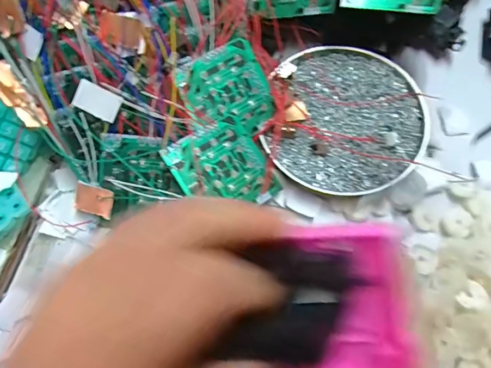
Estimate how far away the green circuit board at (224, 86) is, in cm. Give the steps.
Endpoints: (246, 40), (247, 134)
Physical size ≈ 7.4 cm
Apparent size = sqrt((247 - 246)^2 + (134 - 40)^2) = 94 px
Focal length ≈ 390 px
Depth = focal length * physical size / apparent size = 390 * 7.4 / 94 = 30.7 cm
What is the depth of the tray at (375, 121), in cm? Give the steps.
Endpoints: (282, 132), (430, 131)
Physical size ≈ 12.4 cm
Apparent size = sqrt((430 - 282)^2 + (132 - 131)^2) = 148 px
Depth = focal length * physical size / apparent size = 390 * 12.4 / 148 = 32.7 cm
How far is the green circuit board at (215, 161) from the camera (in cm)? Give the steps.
Endpoints: (163, 160), (265, 160)
Physical size ≈ 7.7 cm
Apparent size = 265 - 163 = 102 px
Depth = focal length * physical size / apparent size = 390 * 7.7 / 102 = 29.4 cm
